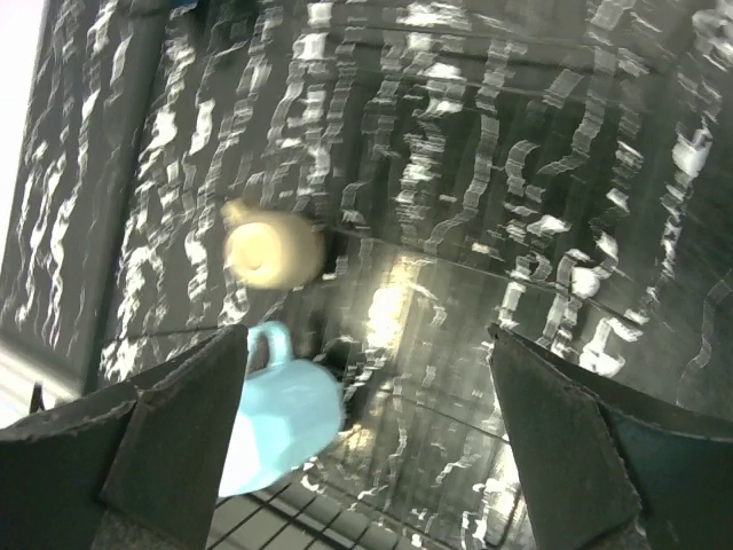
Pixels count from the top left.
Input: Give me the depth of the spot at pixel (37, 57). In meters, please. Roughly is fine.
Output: around 0.56 m
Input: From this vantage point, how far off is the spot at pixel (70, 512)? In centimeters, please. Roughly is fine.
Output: around 6 cm
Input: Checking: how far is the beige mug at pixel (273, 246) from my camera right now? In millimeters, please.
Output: around 337 mm
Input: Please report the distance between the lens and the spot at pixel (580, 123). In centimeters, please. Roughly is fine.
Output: around 33 cm
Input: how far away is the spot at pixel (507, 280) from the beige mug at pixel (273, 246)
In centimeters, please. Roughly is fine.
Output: around 18 cm
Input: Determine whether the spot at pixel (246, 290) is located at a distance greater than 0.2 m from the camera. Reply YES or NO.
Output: YES
